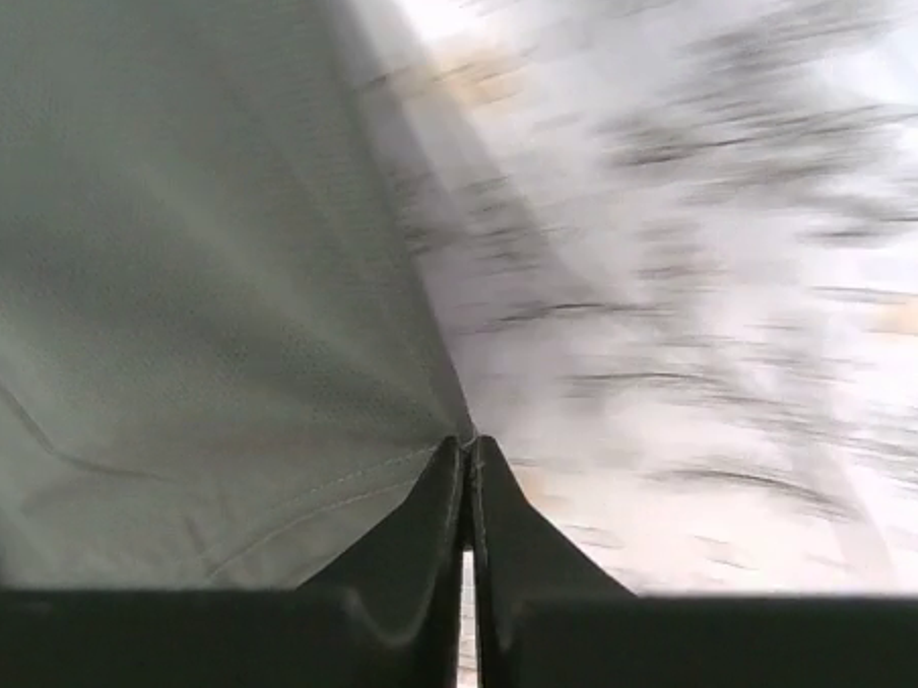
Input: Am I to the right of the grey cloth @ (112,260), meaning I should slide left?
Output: yes
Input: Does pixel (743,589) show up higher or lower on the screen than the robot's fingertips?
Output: lower
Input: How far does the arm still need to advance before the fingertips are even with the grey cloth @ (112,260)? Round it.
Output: 0.05 metres
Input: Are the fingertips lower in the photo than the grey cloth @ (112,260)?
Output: yes
